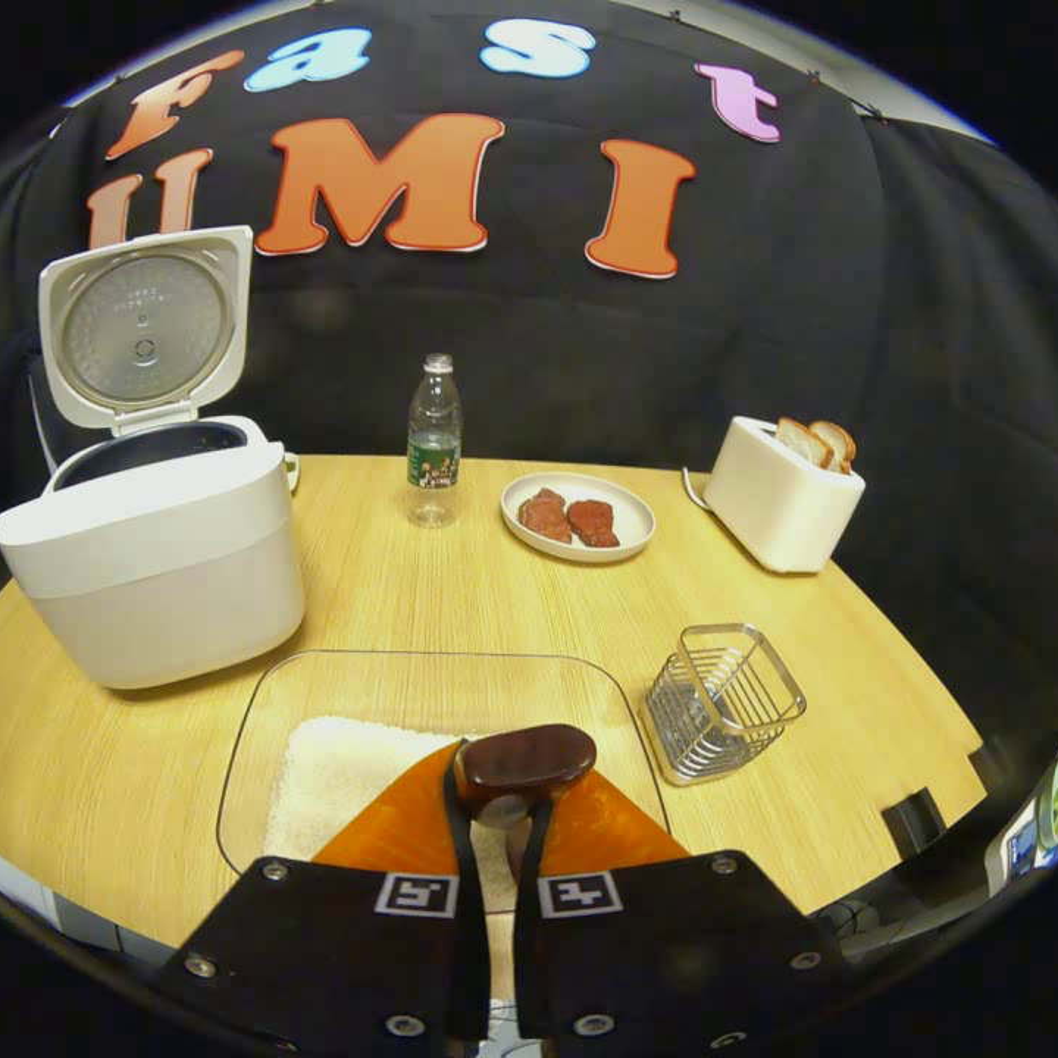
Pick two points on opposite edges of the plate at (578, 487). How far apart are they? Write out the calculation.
True size ~ 19.5 cm
Edge pixels: (501, 506), (654, 528)
Size in the image = sqrt((654 - 501)**2 + (528 - 506)**2) = 155 px
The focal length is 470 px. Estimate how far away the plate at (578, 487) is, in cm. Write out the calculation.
Depth = focal length * true size / size in the image = 470 * 19.5 / 155 = 59.1 cm
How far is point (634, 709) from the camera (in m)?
0.329
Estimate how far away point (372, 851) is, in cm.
7.7
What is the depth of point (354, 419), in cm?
74.0
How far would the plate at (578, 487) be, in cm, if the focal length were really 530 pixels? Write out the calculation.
Depth = focal length * true size / size in the image = 530 * 19.5 / 155 = 66.7 cm
